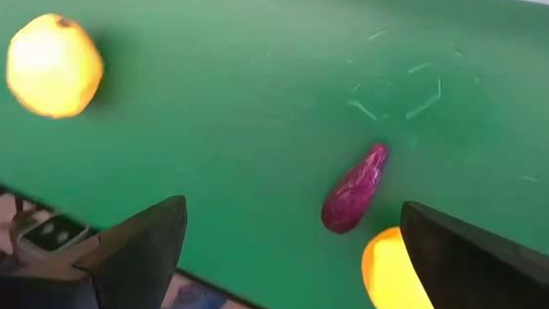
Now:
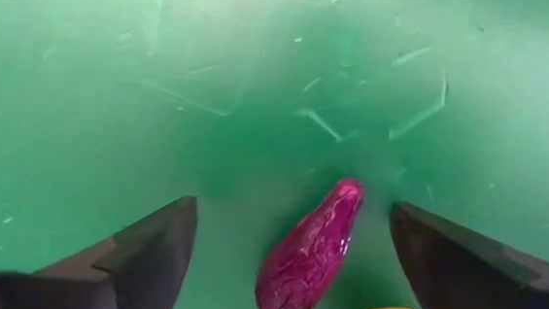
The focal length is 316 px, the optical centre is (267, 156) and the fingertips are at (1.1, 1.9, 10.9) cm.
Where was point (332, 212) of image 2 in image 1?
[369, 161]
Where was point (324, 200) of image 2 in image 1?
[365, 156]
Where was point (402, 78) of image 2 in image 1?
[413, 80]
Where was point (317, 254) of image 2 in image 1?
[359, 186]
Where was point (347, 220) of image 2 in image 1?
[378, 166]
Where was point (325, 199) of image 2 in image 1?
[366, 155]
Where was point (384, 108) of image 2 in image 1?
[402, 99]
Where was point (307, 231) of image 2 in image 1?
[353, 174]
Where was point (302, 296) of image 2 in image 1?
[350, 214]
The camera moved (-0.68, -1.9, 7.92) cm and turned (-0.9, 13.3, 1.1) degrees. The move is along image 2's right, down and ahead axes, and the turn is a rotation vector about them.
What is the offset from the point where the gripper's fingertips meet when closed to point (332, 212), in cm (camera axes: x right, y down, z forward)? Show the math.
Same point in image 1: (369, 161)
Lens distortion: small
With the camera's turn undone = (369, 161) rotated by (0.9, -13.3, -1.1) degrees = (292, 155)
Disparity in y = 155 − 212 = -57 px
Pixels from centre = 155 − 156 = -1 px
Depth = (focal length × move down − pixels from centre × move ahead) ÷ disparity = (316 × (-1.9) − (-1) × 7.92) ÷ (-57) = (-600.4 − (-7.92)) ÷ (-57) = -592.48 ÷ (-57) = 10.4 cm
Right of the camera = (x − centre x) × depth ÷ focal length = (332 − 267) × 10.4 ÷ 316 = 2.1 cm
Down from the camera = (y − centre y) × depth ÷ focal length = (212 − 156) × 10.4 ÷ 316 = 1.8 cm
From the fingertips = (right, down, depth) − fingertips = (2.1, 1.8, 10.4) − (1.1, 1.9, 10.9) = (1.0, -0.1, -0.5) cm
Would the fingertips close on that exact spot? yes
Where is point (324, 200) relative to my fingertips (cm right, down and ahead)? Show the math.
Same point in image 1: (365, 156)
Lens distortion: small
With the camera's turn undone = (365, 156) rotated by (0.9, -13.3, -1.1) degrees = (289, 150)
Disparity in y = 150 − 200 = -50 px
Pixels from centre = 150 − 156 = -6 px
Depth = (focal length × move down − pixels from centre × move ahead) ÷ disparity = (316 × (-1.9) − (-6) × 7.92) ÷ (-50) = (-600.4 − (-47.52)) ÷ (-50) = -552.88 ÷ (-50) = 11.1 cm
Right of the camera = (x − centre x) × depth ÷ focal length = (324 − 267) × 11.1 ÷ 316 = 2.0 cm
Down from the camera = (y − centre y) × depth ÷ focal length = (200 − 156) × 11.1 ÷ 316 = 1.5 cm
From the fingertips = (right, down, depth) − fingertips = (2.0, 1.5, 11.1) − (1.1, 1.9, 10.9) = (0.9, -0.4, 0.2) cm
Would the fingertips close on that exact spot? yes
